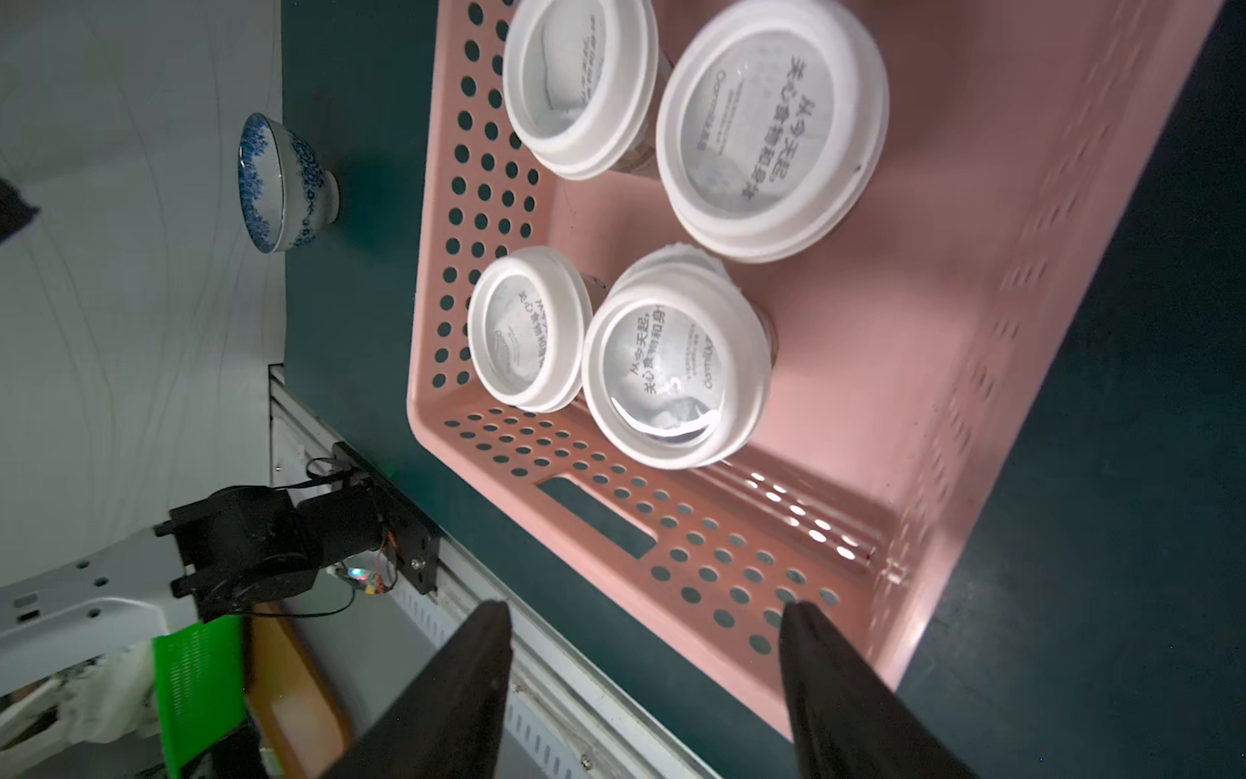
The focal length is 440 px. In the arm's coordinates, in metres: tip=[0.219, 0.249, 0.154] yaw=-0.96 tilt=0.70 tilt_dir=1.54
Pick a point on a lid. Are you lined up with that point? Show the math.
Lid: pixel (772, 117)
Where the gripper would land if it went straight down: (800, 478)
Offset right in the image ≈ 0.006 m (as if seen from straight overhead; perspective puts the point's pixel left of the landing spot)
Offset up in the image ≈ 0.124 m
Image right, in the arm's axes = (cos(yaw), sin(yaw)) = (cos(-0.96), sin(-0.96)) = (0.574, -0.819)
Image up, in the arm's axes = (-sin(yaw), cos(yaw)) = (0.819, 0.574)
Move = offset right × image right + offset up × image up = 0.006 × (0.574, -0.819) + 0.124 × (0.819, 0.574) = (0.105, 0.066) m
Target = tip + move = (0.219, 0.249) + (0.105, 0.066) = (0.324, 0.315) m
Distance to move = √(0.105² + 0.066²) = 0.124 m
Lined up (within 0.02 m)? 0.124 ≥ 0.02, so no
